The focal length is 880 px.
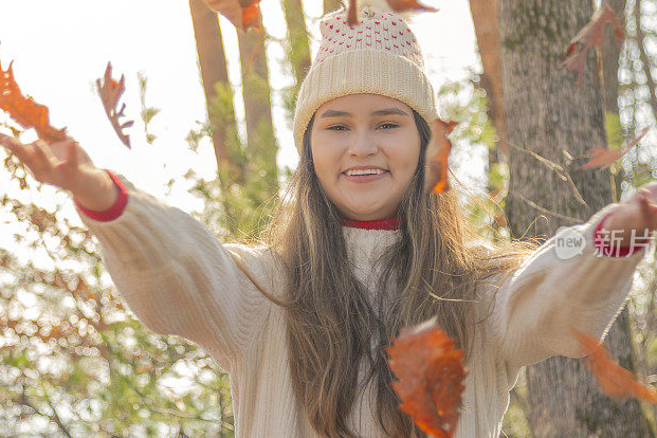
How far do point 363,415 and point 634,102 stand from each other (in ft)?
22.1

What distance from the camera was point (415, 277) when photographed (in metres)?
2.11

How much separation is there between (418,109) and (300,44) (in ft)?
7.35

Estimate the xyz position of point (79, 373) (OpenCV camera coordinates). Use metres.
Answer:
(-1.36, 0.85, 4.89)

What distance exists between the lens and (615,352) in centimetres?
347

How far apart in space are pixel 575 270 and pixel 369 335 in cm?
61

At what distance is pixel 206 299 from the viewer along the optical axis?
1828 millimetres

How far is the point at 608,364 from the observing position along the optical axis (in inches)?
66.1

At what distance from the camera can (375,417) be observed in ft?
6.62

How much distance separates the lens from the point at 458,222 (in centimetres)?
233

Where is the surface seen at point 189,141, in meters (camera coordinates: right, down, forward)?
(-0.74, -0.41, 4.76)

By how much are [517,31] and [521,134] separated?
1.43 ft

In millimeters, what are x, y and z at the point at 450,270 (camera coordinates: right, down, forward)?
(295, 124, 2131)

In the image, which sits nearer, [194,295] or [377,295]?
[194,295]

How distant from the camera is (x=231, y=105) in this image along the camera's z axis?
15.2 feet

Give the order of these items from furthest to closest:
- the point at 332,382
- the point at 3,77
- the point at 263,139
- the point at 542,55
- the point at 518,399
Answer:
the point at 518,399 → the point at 263,139 → the point at 542,55 → the point at 332,382 → the point at 3,77

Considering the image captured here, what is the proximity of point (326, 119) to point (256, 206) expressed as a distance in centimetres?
218

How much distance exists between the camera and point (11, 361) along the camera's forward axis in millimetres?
4962

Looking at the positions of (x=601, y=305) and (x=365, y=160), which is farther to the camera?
(x=365, y=160)

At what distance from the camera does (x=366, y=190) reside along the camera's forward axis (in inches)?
87.0

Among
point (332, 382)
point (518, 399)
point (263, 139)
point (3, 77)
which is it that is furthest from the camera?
point (518, 399)

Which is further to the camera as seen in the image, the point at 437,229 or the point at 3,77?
the point at 437,229

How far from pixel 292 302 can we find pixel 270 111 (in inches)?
151
